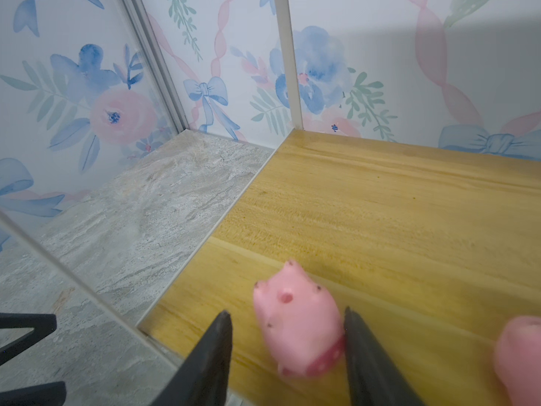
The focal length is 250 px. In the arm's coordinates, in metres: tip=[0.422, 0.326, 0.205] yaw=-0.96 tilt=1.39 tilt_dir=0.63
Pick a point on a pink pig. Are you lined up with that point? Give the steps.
Pink pig: pixel (297, 327)
Going straight down, the gripper lands at: (284, 325)
Error right in the picture: about 0.005 m
Error up in the picture: about -0.006 m
Picture right, in the arm's axes = (cos(yaw), sin(yaw)) = (cos(-0.96), sin(-0.96)) = (0.574, -0.819)
Picture up, in the arm's axes = (-sin(yaw), cos(yaw)) = (0.819, 0.574)
Move = error right * picture right + error up * picture up = 0.005 * (0.574, -0.819) + (-0.006) * (0.819, 0.574) = (-0.002, -0.008) m
Goal = tip + move = (0.422, 0.326) + (-0.002, -0.008) = (0.420, 0.318) m
Distance to move = sqrt((-0.002)^2 + (-0.008)^2) = 0.008 m
Lined up (within 0.02 m)? 0.008 < 0.02, so yes
